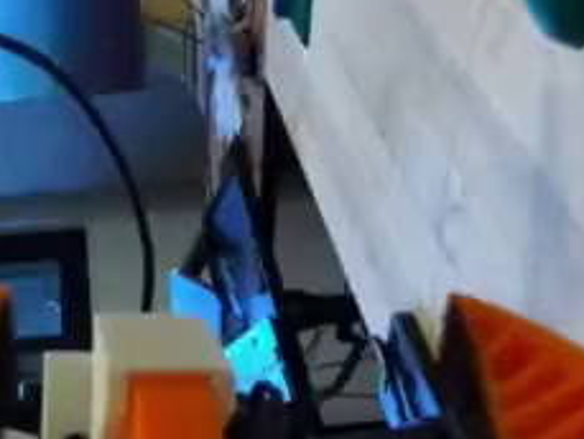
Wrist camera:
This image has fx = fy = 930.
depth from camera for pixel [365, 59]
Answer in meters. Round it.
0.65 metres
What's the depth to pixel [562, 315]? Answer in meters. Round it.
0.38 metres
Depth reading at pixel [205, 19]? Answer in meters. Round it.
1.68 metres
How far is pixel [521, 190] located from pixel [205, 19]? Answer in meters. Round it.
1.33 metres
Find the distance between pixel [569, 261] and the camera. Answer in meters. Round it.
0.37 metres
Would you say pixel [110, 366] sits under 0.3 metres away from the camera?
Yes
